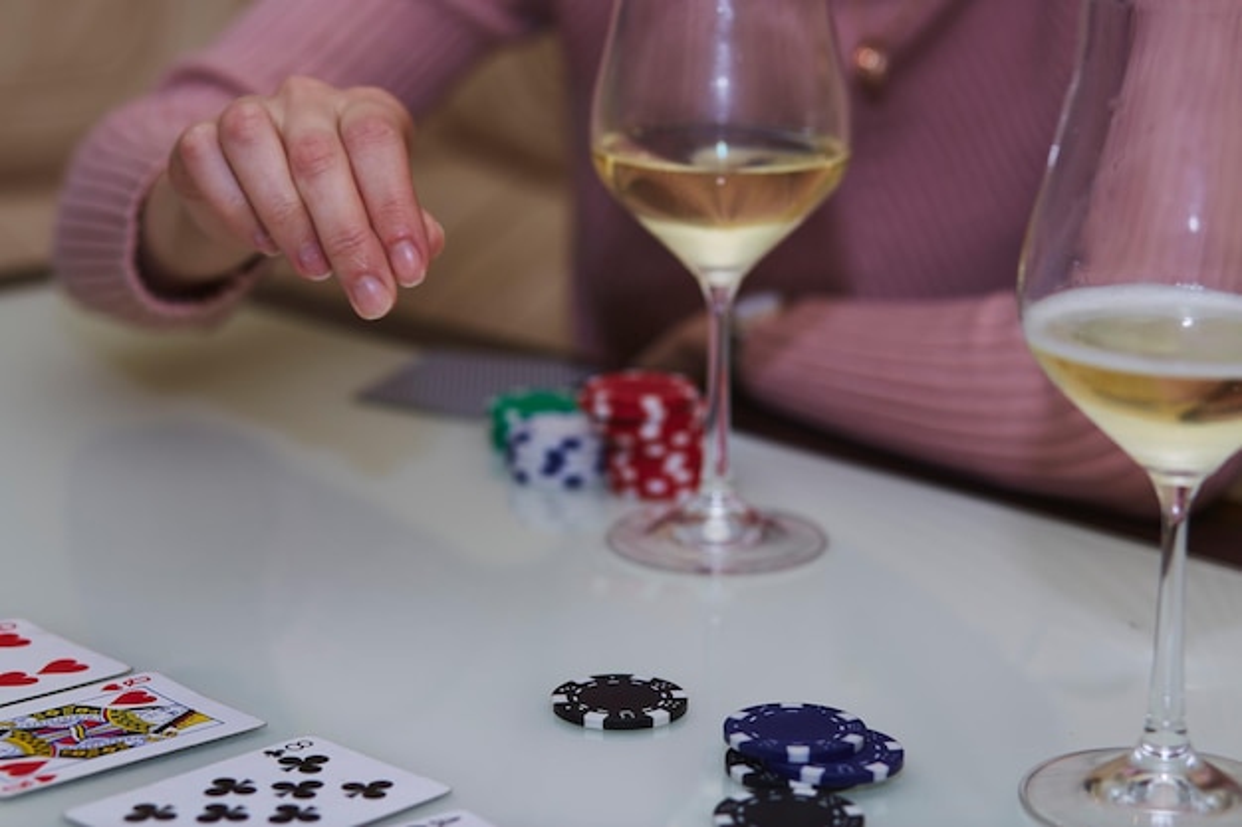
Q: For my depth test, please say which of the black poker chip near (620, 703) and the playing card near (471, 379) is the farther object.
A: The playing card.
Q: Let me know the depth of the green poker chip near (524, 409).
A: About 102.7 centimetres.
Q: I want to know how far the red poker chip near (637, 395) is from the black poker chip near (620, 703).
A: About 22.0 centimetres.
Q: real length of the red poker chip near (637, 395)?
A: About 4.1 centimetres.
